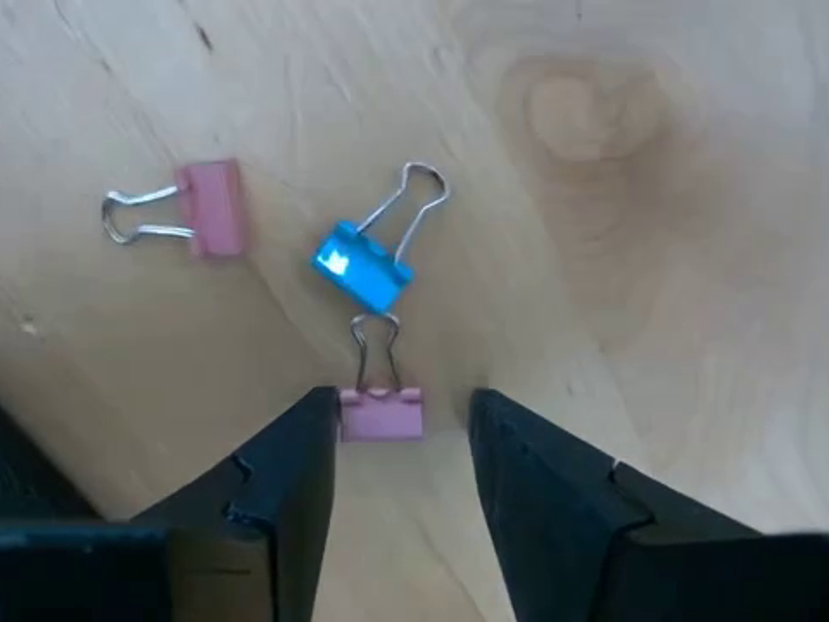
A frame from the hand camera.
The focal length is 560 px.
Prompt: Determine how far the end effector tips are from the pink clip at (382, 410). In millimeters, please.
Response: It's 11 mm.

